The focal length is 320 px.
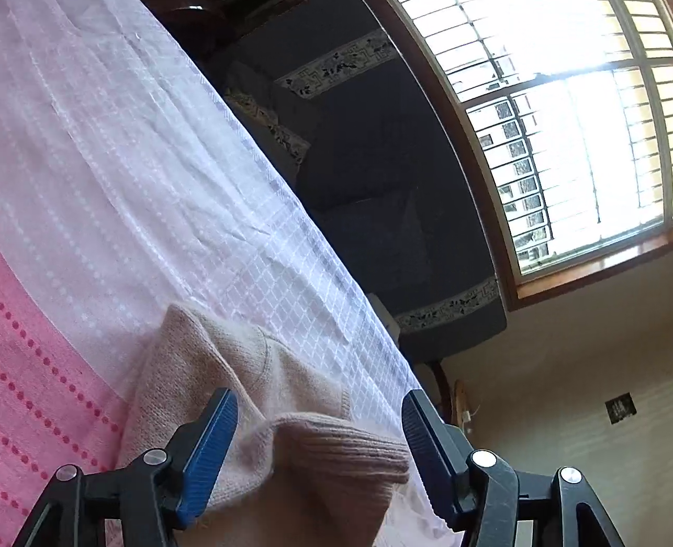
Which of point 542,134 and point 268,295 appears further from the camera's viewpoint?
point 542,134

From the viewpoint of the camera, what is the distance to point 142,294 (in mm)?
146

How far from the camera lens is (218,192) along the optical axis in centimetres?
23.0

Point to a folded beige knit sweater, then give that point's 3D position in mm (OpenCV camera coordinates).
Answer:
(232, 374), at (-50, 48, 143)

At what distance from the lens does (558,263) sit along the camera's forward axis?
139.3 centimetres

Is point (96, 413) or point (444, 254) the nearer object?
point (96, 413)

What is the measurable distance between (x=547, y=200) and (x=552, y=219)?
0.112 meters

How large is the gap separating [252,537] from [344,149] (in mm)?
1031

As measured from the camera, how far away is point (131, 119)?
170 millimetres

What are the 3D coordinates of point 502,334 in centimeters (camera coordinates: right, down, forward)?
(88.4, 30.2, 152.7)

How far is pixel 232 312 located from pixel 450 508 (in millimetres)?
176

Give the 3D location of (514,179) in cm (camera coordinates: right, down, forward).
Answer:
(86.1, -47.7, 135.0)

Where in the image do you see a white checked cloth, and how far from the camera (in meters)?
(117,165), 0.153 meters

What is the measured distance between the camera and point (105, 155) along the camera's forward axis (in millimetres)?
146

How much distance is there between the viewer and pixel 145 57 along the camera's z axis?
194mm

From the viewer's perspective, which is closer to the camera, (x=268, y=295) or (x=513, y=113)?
(x=268, y=295)

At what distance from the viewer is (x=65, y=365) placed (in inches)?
3.79

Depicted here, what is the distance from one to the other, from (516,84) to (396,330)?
119.8 cm

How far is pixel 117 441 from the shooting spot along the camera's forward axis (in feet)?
0.339
